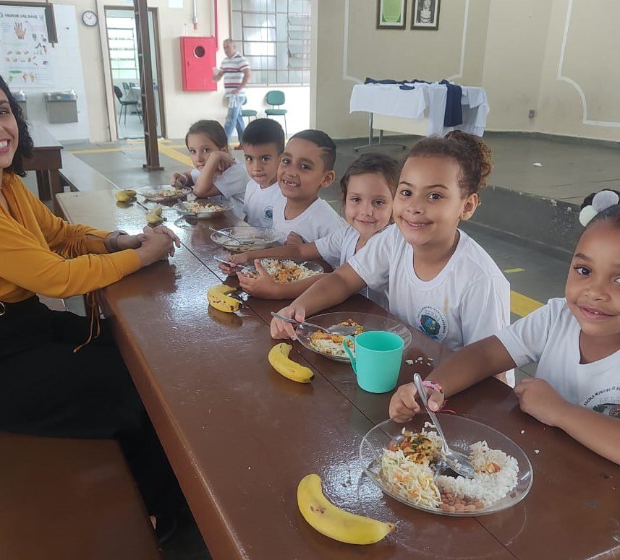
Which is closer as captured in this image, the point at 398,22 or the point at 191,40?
the point at 398,22

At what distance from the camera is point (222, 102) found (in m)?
11.4

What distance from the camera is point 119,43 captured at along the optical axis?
421 inches

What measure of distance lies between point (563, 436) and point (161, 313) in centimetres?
101

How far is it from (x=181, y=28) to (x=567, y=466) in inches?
447

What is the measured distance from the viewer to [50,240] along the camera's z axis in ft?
7.18

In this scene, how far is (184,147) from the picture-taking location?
9850 mm

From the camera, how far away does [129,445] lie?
68.1 inches

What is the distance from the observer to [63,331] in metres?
1.97

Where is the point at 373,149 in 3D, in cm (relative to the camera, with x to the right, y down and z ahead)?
(79, -163, 721)

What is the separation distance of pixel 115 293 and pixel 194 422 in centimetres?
80

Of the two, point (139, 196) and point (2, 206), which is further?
point (139, 196)

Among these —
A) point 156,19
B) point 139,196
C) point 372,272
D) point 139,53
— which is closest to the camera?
point 372,272

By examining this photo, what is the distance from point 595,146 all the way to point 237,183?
229 inches

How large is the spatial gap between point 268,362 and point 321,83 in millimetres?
7290

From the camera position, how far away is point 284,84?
472 inches

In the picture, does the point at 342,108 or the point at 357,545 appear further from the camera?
the point at 342,108

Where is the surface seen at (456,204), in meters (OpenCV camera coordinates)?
(0.40, -0.20, 1.58)

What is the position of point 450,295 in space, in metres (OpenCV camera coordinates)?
(0.38, 0.04, 1.58)

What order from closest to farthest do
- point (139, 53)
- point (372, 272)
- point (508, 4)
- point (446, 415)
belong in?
point (446, 415)
point (372, 272)
point (139, 53)
point (508, 4)

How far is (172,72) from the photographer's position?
10944 millimetres

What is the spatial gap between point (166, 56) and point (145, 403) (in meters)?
10.8

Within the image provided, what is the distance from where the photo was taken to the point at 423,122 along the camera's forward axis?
657cm
